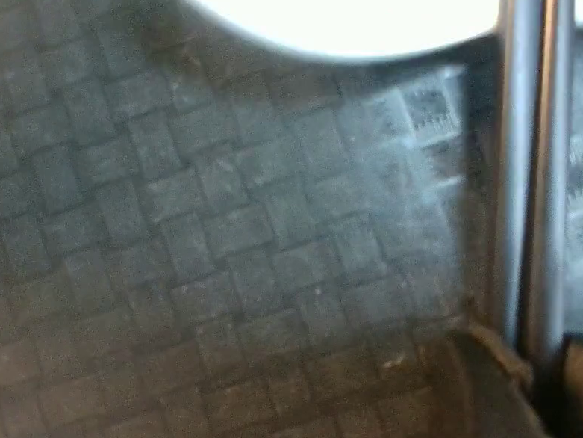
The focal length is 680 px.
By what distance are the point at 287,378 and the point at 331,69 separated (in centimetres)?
6.0

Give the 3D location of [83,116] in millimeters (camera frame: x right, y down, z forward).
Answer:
(-42, -21, 136)

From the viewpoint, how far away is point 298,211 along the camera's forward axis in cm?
13.1

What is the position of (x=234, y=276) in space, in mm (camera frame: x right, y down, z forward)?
(-11, 11, 131)

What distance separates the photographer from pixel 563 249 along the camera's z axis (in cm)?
12.1

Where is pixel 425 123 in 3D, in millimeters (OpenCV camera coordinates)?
(26, -18, 130)

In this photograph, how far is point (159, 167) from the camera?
13.4 centimetres

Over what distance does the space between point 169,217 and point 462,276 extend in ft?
0.19

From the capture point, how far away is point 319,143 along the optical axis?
0.13 meters

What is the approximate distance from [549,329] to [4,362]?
10.3 cm

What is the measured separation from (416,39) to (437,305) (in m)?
0.05

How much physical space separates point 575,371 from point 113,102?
9.8cm

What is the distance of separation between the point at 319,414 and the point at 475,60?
2.88 inches

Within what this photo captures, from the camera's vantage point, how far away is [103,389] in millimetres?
132

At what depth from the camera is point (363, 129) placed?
131 millimetres

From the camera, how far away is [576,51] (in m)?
0.13

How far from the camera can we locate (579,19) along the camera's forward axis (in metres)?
0.12

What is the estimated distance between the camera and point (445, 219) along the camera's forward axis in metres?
0.13
